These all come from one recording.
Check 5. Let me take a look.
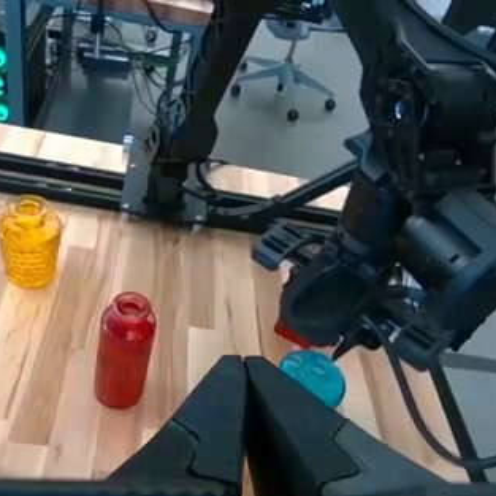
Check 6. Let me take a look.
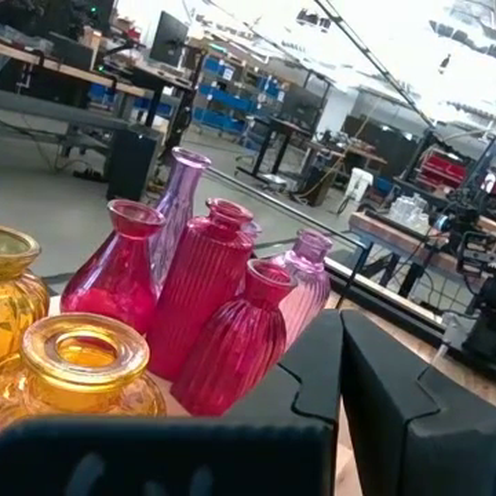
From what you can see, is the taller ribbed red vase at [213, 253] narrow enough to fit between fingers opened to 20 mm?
no
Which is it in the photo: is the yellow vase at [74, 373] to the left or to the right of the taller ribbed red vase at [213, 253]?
left
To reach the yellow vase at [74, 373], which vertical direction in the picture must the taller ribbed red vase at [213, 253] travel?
down
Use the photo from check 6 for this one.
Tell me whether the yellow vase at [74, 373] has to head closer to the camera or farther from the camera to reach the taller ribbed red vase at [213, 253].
farther
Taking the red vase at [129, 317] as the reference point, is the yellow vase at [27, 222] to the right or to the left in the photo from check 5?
left
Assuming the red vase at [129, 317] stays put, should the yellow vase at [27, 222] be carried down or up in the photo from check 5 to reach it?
down
